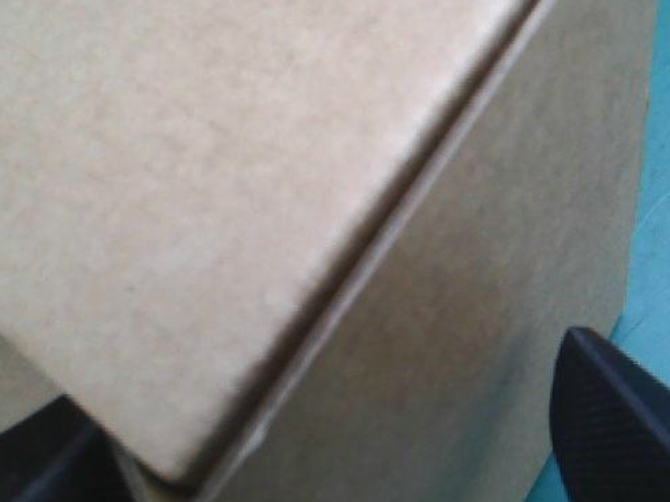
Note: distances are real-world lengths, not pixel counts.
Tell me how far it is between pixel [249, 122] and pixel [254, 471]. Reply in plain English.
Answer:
Pixel [249, 122] and pixel [254, 471] are 3.5 centimetres apart.
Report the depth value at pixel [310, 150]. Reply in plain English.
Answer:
The z-distance from the camera to pixel [310, 150] is 6.9 centimetres.
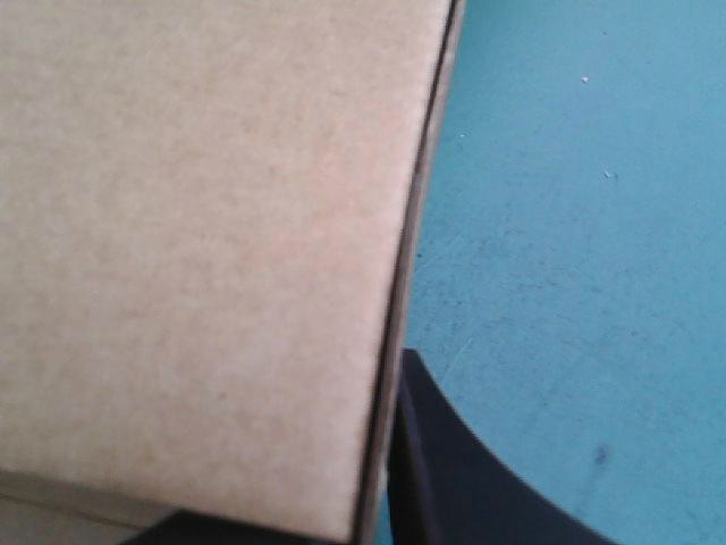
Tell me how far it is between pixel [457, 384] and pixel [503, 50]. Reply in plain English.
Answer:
Pixel [457, 384] and pixel [503, 50] are 19.6 centimetres apart.
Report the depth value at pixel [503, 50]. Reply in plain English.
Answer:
The z-distance from the camera to pixel [503, 50] is 32.7 centimetres.
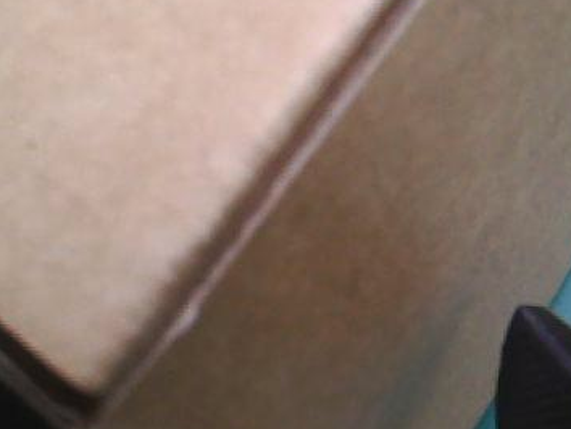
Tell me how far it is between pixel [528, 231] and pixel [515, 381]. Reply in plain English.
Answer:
Pixel [528, 231] and pixel [515, 381] are 4.0 centimetres apart.
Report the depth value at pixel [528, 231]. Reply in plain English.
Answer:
The z-distance from the camera to pixel [528, 231] is 14.9 centimetres.
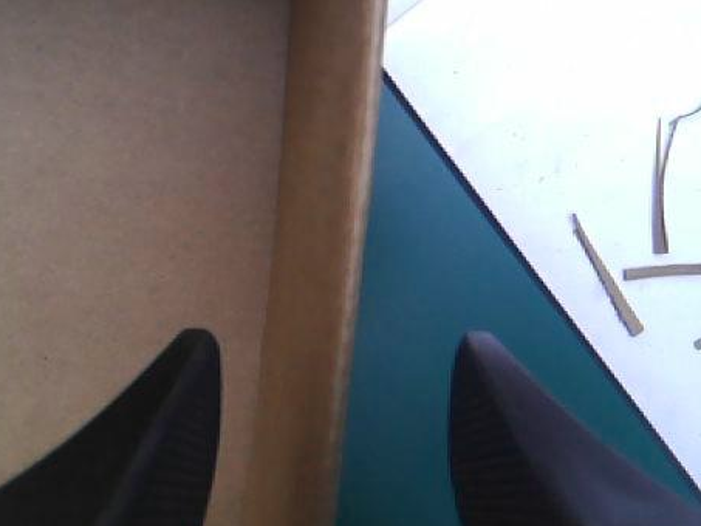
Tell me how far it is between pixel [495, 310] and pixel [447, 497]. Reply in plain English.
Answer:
Pixel [495, 310] and pixel [447, 497] are 6.3 centimetres apart.
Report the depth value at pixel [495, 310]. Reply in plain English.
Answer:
The z-distance from the camera to pixel [495, 310] is 25.0 centimetres.
